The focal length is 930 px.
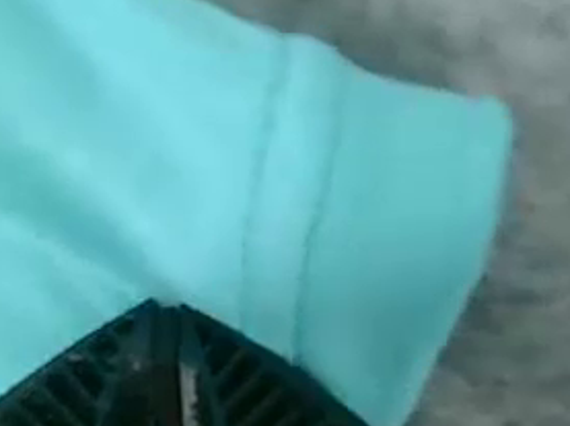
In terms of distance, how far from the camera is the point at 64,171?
0.111 metres

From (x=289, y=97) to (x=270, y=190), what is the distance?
1.1cm

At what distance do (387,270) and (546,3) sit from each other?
0.115 ft

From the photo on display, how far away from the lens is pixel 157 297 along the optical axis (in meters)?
0.120

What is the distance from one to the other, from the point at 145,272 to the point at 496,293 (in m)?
0.045

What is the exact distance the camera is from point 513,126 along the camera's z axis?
0.367 feet

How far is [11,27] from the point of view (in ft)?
0.341

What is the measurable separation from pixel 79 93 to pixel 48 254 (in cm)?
2.2

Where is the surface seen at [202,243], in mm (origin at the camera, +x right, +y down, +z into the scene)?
(-10, 4, 114)

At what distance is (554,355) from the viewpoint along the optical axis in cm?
12.6

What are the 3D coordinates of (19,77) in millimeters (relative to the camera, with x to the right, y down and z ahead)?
(-31, -16, 106)

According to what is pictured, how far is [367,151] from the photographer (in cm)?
11.0

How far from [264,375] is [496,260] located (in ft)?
0.107

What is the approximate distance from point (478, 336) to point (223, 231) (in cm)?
3.7

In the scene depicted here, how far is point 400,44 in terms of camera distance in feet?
0.350

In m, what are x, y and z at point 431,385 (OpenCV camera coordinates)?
(0.019, 0.023, 0.127)

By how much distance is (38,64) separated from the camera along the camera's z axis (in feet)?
0.346

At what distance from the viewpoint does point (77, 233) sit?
116 millimetres
